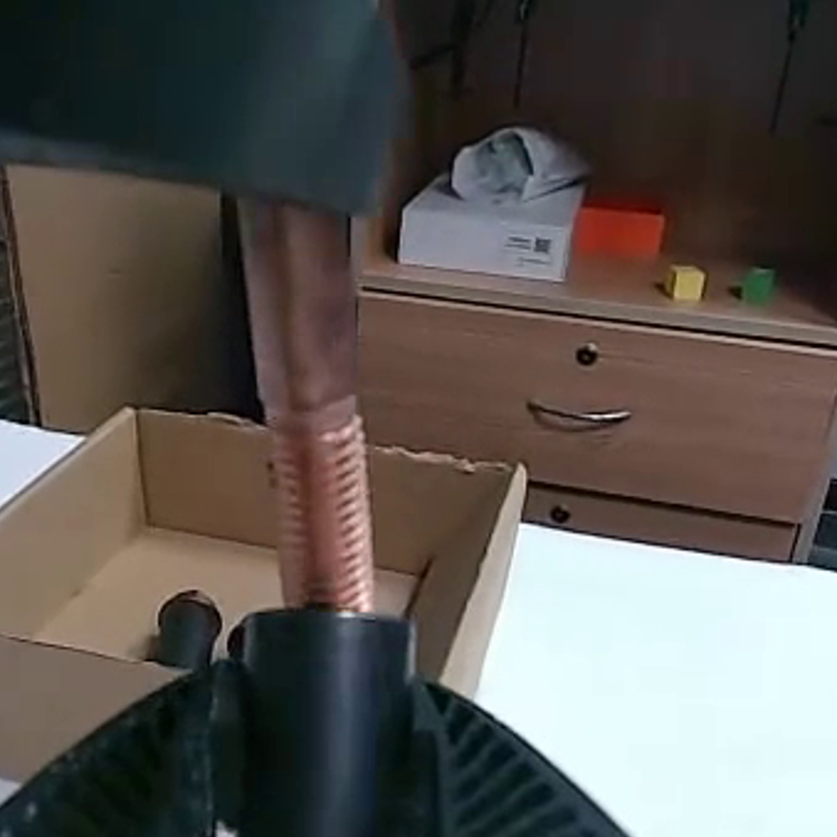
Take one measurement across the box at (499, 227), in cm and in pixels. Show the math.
True size ≈ 19.2 cm
Edge pixels: (403, 218), (571, 234)
Size in pixels = sqrt((571 - 403)^2 + (234 - 218)^2) = 169 px
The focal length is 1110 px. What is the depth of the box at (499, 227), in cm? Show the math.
Distance from the camera = focal length * true size / size in pixels = 1110 * 19.2 / 169 = 126.1 cm
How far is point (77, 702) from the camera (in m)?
0.295
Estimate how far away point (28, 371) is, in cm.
125.9
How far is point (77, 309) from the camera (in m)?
1.321
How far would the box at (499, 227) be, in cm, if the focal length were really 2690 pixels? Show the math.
Distance from the camera = focal length * true size / size in pixels = 2690 * 19.2 / 169 = 305.6 cm
